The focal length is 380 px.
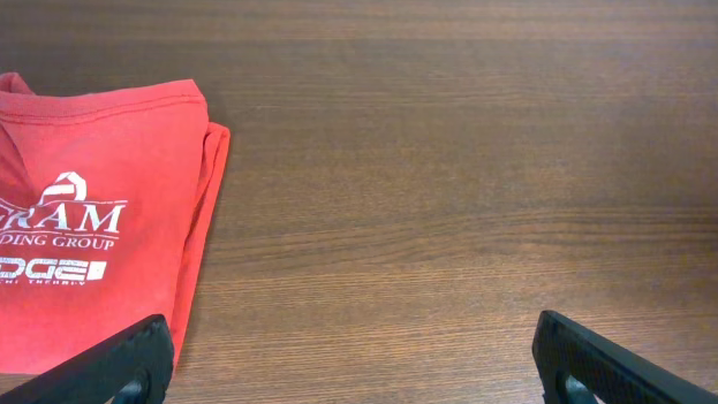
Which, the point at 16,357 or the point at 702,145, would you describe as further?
the point at 702,145

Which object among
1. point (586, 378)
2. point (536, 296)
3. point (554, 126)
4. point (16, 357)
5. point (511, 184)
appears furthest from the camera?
point (554, 126)

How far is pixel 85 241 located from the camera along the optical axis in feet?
0.899

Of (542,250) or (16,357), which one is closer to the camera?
(16,357)

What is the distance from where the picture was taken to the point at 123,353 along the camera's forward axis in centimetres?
7.6

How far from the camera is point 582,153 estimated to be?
0.397 meters

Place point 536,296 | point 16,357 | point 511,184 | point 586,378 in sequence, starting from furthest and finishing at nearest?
point 511,184 > point 536,296 > point 16,357 > point 586,378

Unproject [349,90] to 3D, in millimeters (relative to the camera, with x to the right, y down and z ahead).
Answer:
(-10, -122, 409)

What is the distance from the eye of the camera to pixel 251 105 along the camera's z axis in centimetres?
38.9

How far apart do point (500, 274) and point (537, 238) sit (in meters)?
0.054

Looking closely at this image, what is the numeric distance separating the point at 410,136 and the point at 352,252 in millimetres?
141

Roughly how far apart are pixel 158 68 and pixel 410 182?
0.976 ft

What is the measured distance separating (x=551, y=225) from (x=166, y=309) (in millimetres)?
340

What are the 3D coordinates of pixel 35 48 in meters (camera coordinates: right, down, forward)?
(-0.350, -0.166, 0.397)

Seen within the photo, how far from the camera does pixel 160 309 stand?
270 mm

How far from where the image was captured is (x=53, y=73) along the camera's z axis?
0.386 metres

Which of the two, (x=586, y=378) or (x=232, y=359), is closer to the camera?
(x=586, y=378)

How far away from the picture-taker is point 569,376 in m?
0.082

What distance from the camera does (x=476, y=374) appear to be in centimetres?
29.2

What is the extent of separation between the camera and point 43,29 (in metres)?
0.410

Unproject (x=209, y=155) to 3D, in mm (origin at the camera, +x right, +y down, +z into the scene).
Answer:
(-138, -42, 342)

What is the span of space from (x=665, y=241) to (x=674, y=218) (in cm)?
3.2

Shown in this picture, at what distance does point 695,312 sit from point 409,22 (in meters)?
0.420
